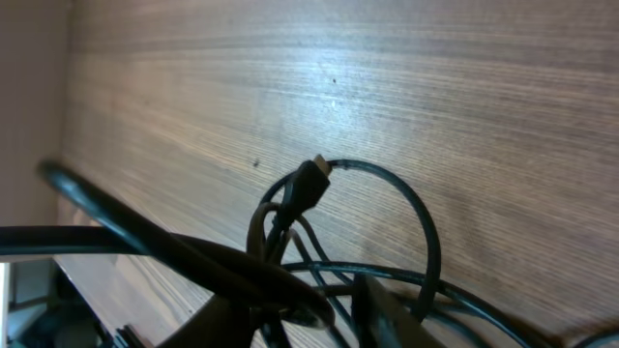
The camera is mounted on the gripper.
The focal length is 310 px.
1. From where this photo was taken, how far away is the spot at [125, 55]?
54.0cm
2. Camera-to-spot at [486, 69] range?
22.1cm
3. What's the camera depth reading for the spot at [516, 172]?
21.2cm
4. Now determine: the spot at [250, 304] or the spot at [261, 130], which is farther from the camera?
The spot at [261, 130]
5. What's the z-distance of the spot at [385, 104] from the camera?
26.6cm
